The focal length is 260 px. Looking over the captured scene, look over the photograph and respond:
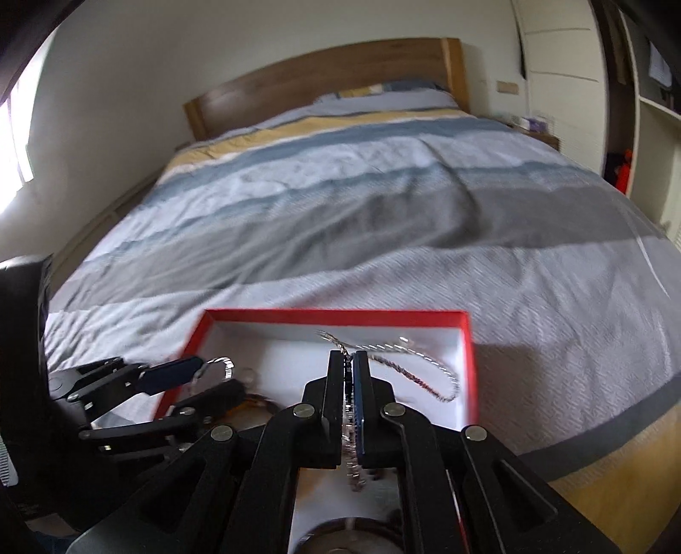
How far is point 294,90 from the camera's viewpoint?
1.25 m

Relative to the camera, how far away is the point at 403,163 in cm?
45.4

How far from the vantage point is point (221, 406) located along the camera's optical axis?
0.422 feet

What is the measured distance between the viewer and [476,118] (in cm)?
78.0

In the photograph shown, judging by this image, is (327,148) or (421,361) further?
(327,148)

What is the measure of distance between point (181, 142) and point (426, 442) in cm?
224.4

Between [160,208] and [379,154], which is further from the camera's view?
[160,208]

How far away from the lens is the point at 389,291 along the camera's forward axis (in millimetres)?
215

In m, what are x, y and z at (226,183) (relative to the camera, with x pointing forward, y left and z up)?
(0.654, 0.344, 0.305)

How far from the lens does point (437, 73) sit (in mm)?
1098

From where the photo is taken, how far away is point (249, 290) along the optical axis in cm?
26.6

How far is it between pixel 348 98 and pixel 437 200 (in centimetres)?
121.6

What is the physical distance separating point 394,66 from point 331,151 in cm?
109.2

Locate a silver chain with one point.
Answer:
[409, 373]

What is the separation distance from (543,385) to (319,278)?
212 millimetres

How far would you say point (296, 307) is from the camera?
0.751ft

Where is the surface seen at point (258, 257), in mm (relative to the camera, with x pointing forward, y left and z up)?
(311, 109, 41)

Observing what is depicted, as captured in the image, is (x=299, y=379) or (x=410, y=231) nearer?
(x=299, y=379)
